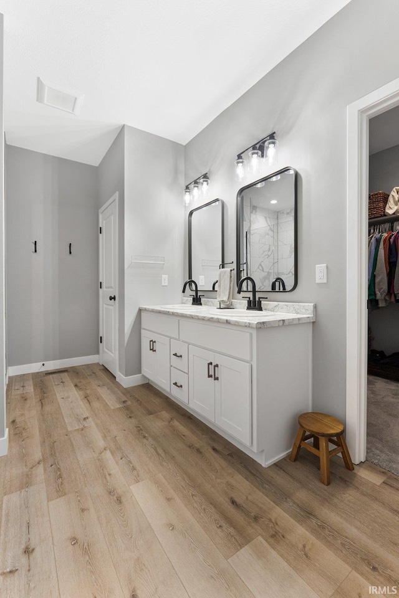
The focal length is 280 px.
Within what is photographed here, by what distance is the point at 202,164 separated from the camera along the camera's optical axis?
116 inches

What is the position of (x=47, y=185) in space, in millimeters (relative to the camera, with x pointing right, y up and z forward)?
(-1905, 1414, 3547)

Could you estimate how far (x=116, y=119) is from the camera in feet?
9.20

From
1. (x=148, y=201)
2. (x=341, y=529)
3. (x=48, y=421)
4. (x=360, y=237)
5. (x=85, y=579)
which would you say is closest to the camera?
(x=85, y=579)

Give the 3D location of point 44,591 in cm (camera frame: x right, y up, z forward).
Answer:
(-52, -99, 96)

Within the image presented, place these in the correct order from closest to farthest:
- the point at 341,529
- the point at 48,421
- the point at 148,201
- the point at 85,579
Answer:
the point at 85,579, the point at 341,529, the point at 48,421, the point at 148,201

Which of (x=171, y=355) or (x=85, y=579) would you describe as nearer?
(x=85, y=579)

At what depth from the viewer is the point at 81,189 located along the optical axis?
12.4 feet

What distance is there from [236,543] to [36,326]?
3240 mm

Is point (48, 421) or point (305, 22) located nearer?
point (305, 22)

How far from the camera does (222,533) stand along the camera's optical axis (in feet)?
3.88

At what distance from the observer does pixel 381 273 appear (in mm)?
3082

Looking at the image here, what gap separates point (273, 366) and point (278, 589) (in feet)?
2.97

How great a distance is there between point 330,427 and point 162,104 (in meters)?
2.88

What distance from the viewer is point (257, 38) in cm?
189

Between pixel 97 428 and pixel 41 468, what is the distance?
483 mm

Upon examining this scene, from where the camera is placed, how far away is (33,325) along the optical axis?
3.46 m

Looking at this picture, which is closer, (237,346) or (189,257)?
(237,346)

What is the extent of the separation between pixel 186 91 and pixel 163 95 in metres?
0.22

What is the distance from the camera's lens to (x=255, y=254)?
7.68 feet

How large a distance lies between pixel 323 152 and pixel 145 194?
1825 mm

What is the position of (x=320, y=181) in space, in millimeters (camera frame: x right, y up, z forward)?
(770, 750, 1812)

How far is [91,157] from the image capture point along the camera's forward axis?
3660 millimetres
